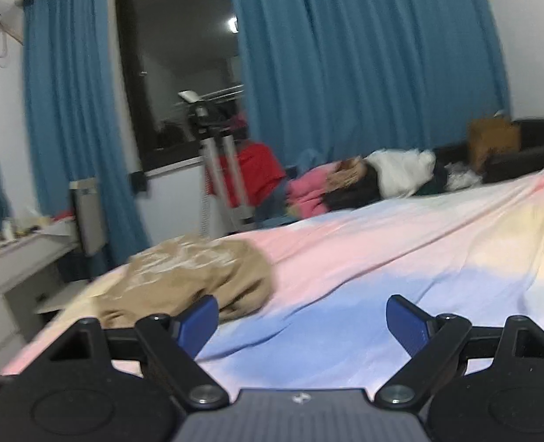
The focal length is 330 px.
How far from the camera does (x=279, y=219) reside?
152.1 cm

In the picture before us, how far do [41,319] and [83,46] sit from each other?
1648 mm

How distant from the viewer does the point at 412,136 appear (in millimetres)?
1640

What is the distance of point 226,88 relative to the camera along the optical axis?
186.9 centimetres

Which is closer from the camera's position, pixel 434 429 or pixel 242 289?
pixel 434 429

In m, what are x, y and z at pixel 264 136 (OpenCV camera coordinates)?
(-0.040, -0.433, 1.648)

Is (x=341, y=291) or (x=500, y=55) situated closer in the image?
(x=341, y=291)

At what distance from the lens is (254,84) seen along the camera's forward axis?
158.2cm

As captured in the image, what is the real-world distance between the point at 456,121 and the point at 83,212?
2.04 metres

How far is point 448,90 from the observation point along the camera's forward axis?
156.7cm

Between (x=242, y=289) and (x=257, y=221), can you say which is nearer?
(x=242, y=289)

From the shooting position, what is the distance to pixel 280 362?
32.6cm

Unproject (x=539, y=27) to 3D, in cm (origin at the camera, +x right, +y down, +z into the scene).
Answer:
(143.5, -109.3, 108.7)

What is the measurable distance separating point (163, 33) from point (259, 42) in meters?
0.73

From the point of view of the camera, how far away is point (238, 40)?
4.971ft

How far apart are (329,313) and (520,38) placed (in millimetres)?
2034

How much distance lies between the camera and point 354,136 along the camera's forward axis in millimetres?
1654

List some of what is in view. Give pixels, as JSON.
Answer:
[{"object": "dark window", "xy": [178, 81]}]
